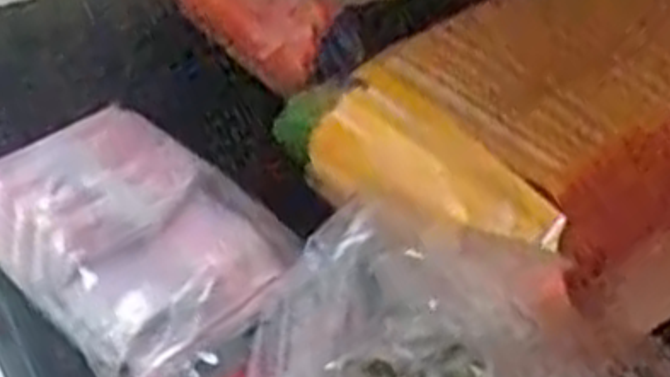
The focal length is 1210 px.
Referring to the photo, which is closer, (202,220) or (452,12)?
(202,220)

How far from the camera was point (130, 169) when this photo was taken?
82.9cm

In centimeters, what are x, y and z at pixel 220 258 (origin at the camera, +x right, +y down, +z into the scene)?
(-7.6, 4.7, 80.6)

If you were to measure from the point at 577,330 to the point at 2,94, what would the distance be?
0.608 meters

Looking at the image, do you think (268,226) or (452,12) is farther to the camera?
(452,12)

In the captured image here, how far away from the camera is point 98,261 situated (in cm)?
79.2

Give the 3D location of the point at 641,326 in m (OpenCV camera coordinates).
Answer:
(0.220, 0.099, 0.879)

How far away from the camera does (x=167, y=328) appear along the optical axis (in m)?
0.764

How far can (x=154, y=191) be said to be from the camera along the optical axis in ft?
2.707

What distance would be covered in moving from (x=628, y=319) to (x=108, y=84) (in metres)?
0.549

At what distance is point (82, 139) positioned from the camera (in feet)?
2.805

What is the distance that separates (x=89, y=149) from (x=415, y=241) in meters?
0.310

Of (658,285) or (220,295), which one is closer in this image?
(220,295)

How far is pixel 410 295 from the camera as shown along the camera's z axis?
63.2cm

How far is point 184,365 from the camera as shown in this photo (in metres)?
0.742

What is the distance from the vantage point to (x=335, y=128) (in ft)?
2.820

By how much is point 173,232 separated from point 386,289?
23.8cm

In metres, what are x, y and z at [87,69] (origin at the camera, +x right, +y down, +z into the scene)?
(-0.235, -0.113, 1.148)

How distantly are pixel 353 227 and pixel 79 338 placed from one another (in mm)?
250

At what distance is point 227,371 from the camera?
2.410ft
